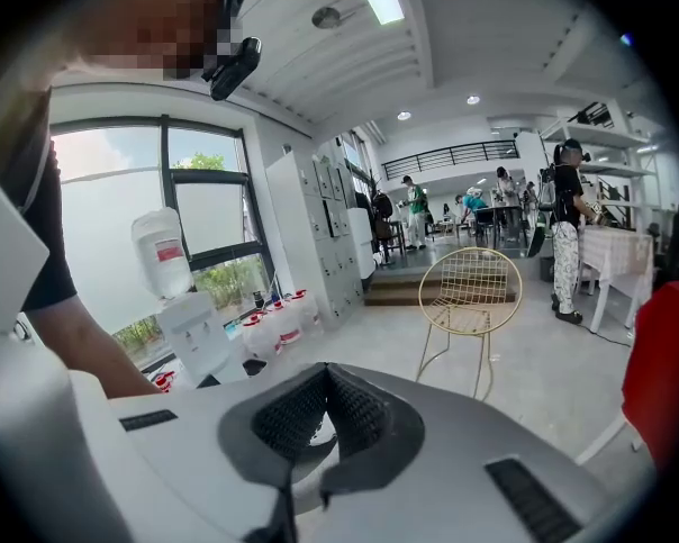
Which of pixel (x=352, y=247) and the dispenser at (x=192, y=327) is the camera farther from?
Pixel (x=352, y=247)
Is pixel (x=235, y=132) set back farther from the camera than pixel (x=195, y=344)?
Yep
How do pixel (x=309, y=247) and pixel (x=282, y=144) compare, which is closer to the camera?
Pixel (x=309, y=247)
Check whether the distance from the camera to pixel (x=209, y=241) exceeds 300 centimeters.
Nope
Compute the depth of pixel (x=231, y=240) in camera coordinates.
159 centimeters
Between pixel (x=235, y=132) and the dispenser at (x=192, y=327), how far is it?
220 centimeters
